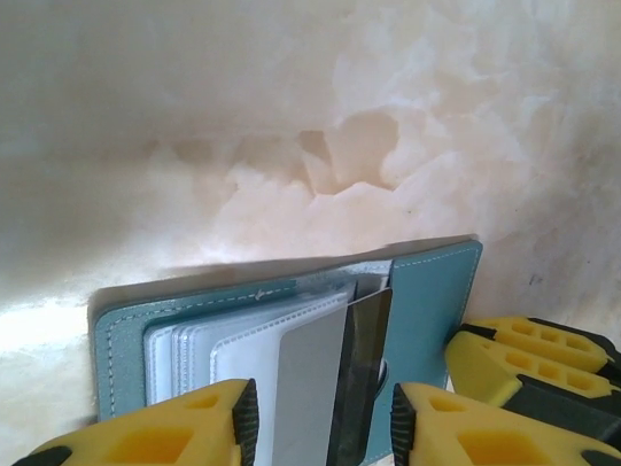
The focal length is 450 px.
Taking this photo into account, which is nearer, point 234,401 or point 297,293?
point 234,401

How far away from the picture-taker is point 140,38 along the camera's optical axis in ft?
0.330

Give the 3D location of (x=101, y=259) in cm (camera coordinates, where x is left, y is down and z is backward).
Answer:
(5.2, 0.7, -11.3)

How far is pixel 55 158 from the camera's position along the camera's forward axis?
10.0cm

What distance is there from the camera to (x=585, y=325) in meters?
0.321

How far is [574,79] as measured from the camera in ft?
0.663

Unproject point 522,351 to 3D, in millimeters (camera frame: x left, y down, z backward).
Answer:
(-91, 51, -189)

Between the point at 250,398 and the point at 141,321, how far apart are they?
0.158ft

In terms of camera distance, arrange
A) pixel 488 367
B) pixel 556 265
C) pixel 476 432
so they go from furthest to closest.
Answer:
pixel 556 265 → pixel 488 367 → pixel 476 432

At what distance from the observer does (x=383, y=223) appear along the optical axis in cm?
16.5

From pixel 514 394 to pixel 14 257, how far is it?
170 mm

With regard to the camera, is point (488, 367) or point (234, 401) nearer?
point (234, 401)

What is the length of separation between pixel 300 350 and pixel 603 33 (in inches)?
7.78

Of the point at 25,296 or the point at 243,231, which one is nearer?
the point at 25,296

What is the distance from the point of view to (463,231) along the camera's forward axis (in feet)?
0.637

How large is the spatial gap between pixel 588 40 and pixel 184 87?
0.609 feet

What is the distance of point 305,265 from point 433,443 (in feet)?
0.298

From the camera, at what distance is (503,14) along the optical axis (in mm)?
162

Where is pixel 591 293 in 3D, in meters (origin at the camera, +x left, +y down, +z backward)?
(-0.196, 0.042, -0.307)

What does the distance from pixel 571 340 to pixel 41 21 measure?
226mm

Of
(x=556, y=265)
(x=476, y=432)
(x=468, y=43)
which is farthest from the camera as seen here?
(x=556, y=265)

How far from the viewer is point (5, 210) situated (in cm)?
9.8

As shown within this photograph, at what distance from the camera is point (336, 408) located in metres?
0.167
